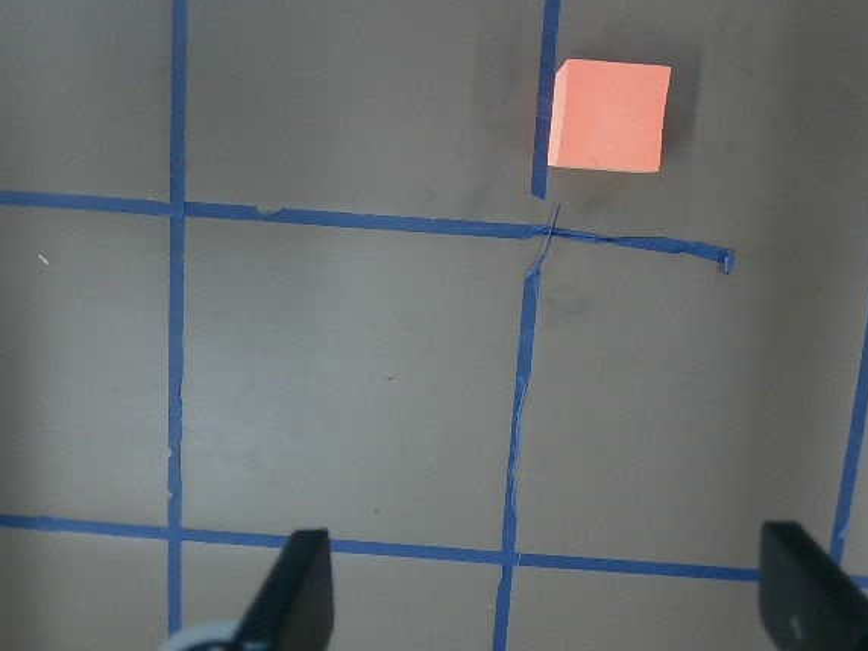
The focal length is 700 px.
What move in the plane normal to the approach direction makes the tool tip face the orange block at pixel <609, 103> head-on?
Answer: That's 56 mm right and 139 mm up.
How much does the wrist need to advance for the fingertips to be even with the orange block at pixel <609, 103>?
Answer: Approximately 265 mm.
